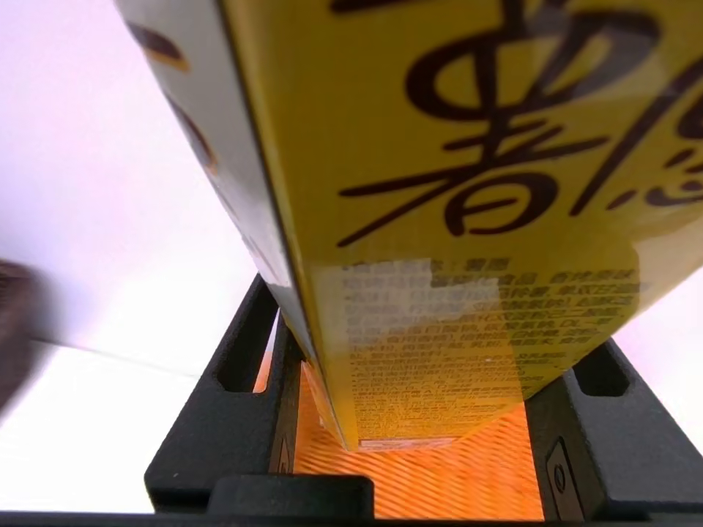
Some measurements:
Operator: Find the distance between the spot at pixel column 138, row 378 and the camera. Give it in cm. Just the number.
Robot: 47.4
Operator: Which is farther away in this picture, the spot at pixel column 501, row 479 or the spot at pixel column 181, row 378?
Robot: spot at pixel column 181, row 378
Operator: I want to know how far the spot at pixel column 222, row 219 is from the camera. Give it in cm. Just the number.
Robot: 35.4
